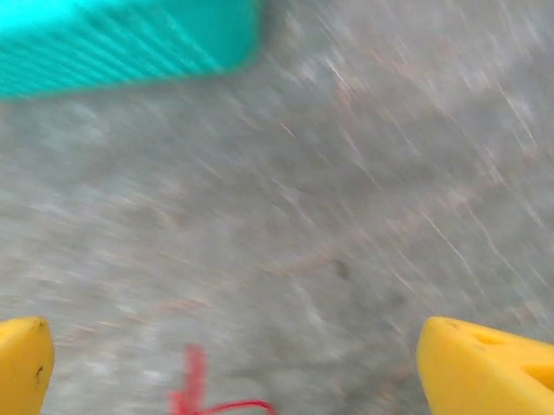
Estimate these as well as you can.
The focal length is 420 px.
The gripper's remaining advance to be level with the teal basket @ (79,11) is seven centimetres.
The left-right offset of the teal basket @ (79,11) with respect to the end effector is five centimetres left.
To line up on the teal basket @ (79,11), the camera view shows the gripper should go up.
